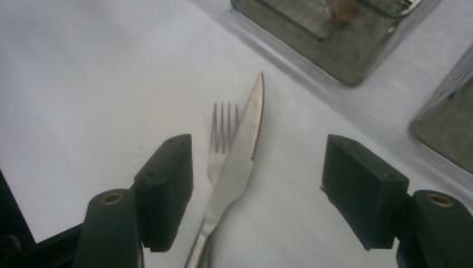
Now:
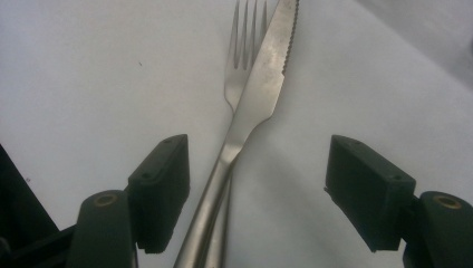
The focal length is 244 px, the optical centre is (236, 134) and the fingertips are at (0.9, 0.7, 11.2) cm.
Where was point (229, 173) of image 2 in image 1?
[209, 241]
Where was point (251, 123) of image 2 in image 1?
[225, 202]
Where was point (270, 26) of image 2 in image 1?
[241, 121]
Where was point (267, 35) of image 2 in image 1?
[239, 128]
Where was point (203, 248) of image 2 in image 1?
out of view
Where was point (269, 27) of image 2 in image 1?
[240, 122]
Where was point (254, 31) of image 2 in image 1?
[230, 125]
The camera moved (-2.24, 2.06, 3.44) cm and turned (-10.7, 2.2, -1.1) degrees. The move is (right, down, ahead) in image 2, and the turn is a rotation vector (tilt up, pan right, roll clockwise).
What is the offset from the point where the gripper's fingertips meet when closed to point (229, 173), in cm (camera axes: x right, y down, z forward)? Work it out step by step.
In image 1: (209, 241)
Lens distortion: small
Corrected for the turn = (209, 241) rotated by (10.7, -2.2, 1.1) degrees = (200, 190)
Parallax in x = 200 − 229 = -29 px
Pixels from centre = 200 − 236 = -36 px
Depth = (focal length × move right − pixels from centre × move ahead) / parallax = (244 × (-2.24) − (-36) × 3.44) / (-29) = (-546.56 − (-123.84)) / (-29) = -422.72 / (-29) = 14.6 cm
Right of the camera = (x − centre x) × depth / focal length = (229 − 236) × 14.6 / 244 = -0.4 cm
Down from the camera = (y − centre y) × depth / focal length = (173 − 134) × 14.6 / 244 = 2.3 cm
Offset = (right, down, depth) − fingertips = (-0.4, 2.3, 14.6) − (0.9, 0.7, 11.2) = (-1.3, 1.6, 3.4) cm
Is that point where the fingertips would close? no
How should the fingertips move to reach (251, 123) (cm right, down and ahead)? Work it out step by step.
In image 1: (225, 202)
Lens distortion: small
Corrected for the turn = (225, 202) rotated by (10.7, -2.2, 1.1) degrees = (215, 155)
Parallax in x = 215 − 251 = -36 px
Pixels from centre = 215 − 236 = -21 px
Depth = (focal length × move right − pixels from centre × move ahead) / parallax = (244 × (-2.24) − (-21) × 3.44) / (-36) = (-546.56 − (-72.24)) / (-36) = -474.32 / (-36) = 13.2 cm
Right of the camera = (x − centre x) × depth / focal length = (251 − 236) × 13.2 / 244 = 0.8 cm
Down from the camera = (y − centre y) × depth / focal length = (123 − 134) × 13.2 / 244 = -0.6 cm
Offset = (right, down, depth) − fingertips = (0.8, -0.6, 13.2) − (0.9, 0.7, 11.2) = (-0.1, -1.3, 2.0) cm
Is that point where the fingertips would close? no
